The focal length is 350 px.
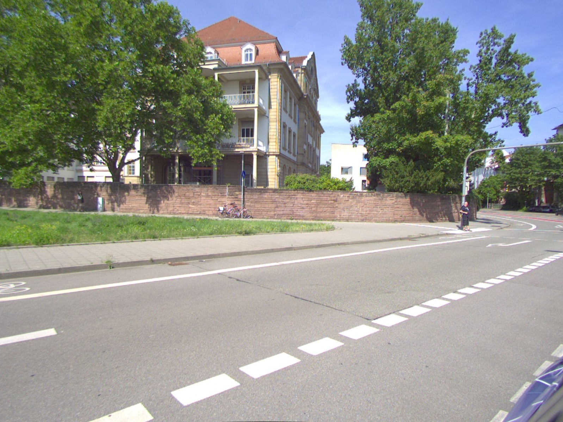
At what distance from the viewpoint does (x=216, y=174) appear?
120 feet

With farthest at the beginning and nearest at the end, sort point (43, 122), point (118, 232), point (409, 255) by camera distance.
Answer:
point (43, 122) → point (118, 232) → point (409, 255)

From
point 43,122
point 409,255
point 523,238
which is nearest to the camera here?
point 409,255

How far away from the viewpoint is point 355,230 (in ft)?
58.7

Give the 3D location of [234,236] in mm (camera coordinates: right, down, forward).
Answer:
(-1811, 953, 13274)

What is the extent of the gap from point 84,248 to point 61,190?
2360 cm

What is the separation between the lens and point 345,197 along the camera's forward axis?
26.3m

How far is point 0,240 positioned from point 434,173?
87.9 feet

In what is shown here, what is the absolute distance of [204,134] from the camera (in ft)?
85.0

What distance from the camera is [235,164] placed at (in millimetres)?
38578

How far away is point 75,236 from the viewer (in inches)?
422

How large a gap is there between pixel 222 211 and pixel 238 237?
11918 millimetres

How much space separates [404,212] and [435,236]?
33.7 feet

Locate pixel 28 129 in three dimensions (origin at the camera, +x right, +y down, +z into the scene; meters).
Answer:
(-16.65, -5.17, 22.22)

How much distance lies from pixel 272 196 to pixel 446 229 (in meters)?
11.7

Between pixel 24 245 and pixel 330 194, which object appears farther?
pixel 330 194

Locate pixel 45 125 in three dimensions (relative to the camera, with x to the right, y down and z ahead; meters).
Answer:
(-17.27, -6.04, 24.78)

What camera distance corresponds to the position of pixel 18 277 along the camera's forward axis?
672 cm

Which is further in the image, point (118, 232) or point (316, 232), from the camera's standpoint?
point (316, 232)

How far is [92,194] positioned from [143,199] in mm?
4971

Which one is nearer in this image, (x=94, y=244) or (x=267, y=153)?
(x=94, y=244)

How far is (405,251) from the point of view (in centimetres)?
1196

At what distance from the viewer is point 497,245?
46.6 ft
